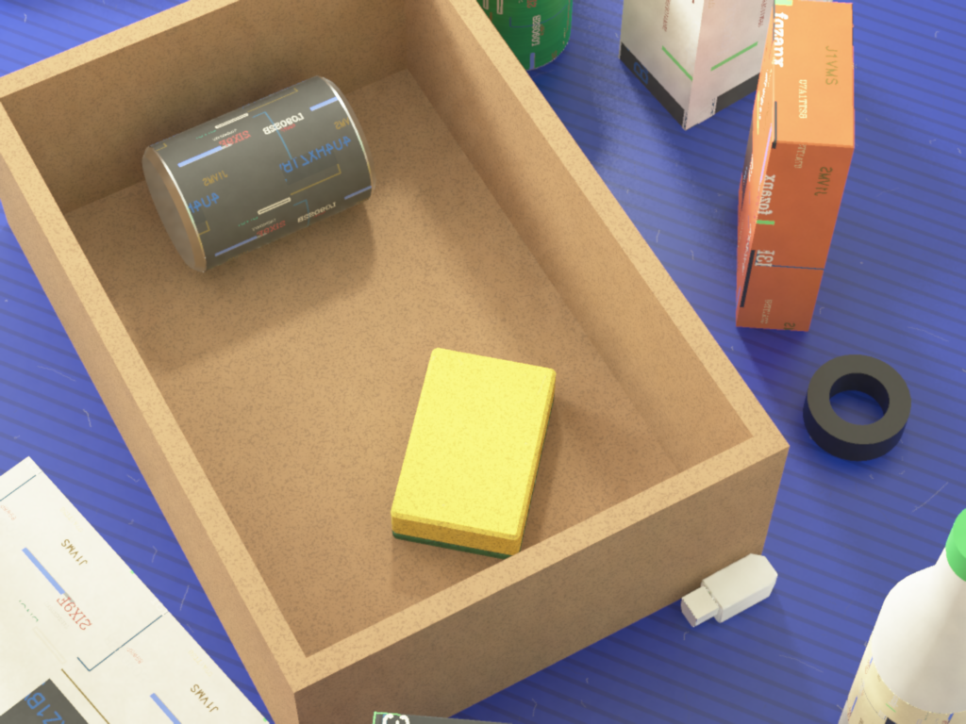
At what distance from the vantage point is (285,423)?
1.20 meters

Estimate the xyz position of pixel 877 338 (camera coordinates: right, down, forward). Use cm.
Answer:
(21.6, -1.3, 123.0)

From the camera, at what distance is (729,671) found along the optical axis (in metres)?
1.13

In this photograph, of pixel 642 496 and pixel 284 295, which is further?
pixel 284 295

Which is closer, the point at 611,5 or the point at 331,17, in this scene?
the point at 331,17

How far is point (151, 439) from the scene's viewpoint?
107.7cm

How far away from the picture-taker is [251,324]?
4.030ft

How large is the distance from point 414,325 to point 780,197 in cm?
22.2

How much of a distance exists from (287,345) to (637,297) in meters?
0.21

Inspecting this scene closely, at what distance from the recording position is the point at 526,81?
45.99 inches

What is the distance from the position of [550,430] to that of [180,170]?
240mm

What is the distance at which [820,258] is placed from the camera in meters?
1.17

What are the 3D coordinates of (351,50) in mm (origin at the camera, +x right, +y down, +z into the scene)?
(-75, -177, 1279)

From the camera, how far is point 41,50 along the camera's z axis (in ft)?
4.36

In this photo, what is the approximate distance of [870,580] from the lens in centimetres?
115.5

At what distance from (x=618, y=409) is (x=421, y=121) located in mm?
220

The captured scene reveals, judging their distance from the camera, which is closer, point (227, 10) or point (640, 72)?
point (227, 10)
